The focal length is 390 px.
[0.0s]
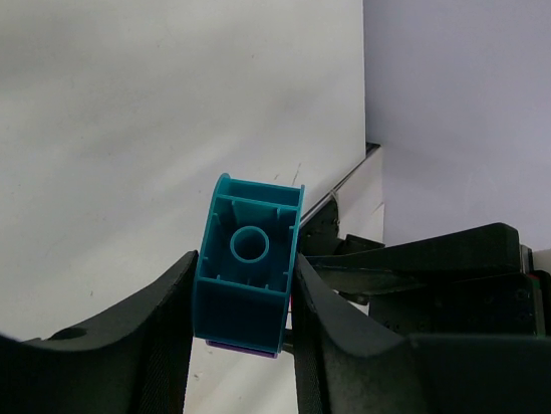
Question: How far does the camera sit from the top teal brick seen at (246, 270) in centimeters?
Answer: 13.2 cm

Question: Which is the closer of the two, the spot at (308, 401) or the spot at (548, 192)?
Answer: the spot at (308, 401)

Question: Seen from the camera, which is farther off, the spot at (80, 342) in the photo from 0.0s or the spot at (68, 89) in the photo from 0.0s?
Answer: the spot at (68, 89) in the photo from 0.0s

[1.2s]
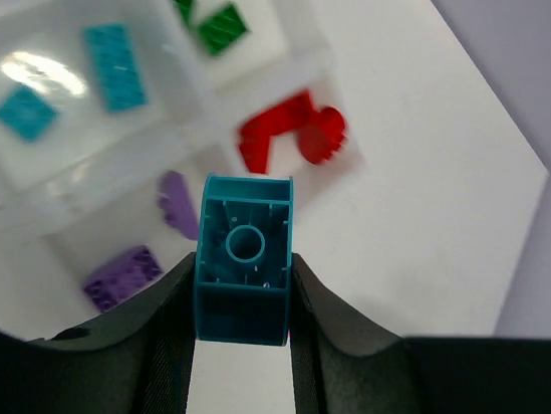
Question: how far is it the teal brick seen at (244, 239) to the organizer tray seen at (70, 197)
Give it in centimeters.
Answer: 16.1 cm

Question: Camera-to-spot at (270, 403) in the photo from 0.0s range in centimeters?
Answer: 66.4 cm

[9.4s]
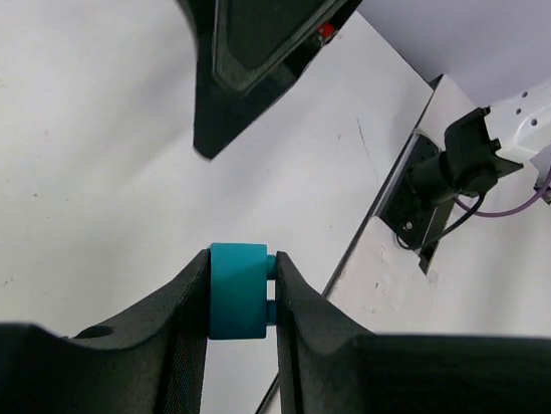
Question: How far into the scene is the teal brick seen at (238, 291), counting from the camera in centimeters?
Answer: 12.8 cm

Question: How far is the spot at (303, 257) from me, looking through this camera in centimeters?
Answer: 44.9 cm

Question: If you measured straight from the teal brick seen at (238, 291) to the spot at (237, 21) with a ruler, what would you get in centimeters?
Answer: 8.9 cm

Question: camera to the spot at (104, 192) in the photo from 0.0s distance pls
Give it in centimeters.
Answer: 32.5 cm

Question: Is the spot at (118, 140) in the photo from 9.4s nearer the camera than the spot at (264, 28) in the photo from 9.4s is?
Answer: nope

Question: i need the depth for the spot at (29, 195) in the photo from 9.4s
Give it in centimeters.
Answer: 33.2 cm

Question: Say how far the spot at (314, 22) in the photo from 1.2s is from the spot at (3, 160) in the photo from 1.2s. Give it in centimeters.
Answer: 30.4 cm

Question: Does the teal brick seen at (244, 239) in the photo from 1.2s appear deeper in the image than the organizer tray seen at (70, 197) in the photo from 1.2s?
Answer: nope

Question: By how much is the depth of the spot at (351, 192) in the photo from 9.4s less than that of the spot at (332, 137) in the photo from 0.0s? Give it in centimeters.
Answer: 10.0 cm

